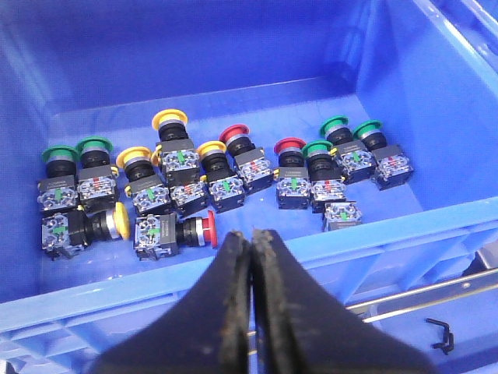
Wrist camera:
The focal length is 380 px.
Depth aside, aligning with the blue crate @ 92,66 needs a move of 17.2 centimetres to the left and 2.9 centimetres up.
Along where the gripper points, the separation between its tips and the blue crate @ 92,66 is 35.4 centimetres.
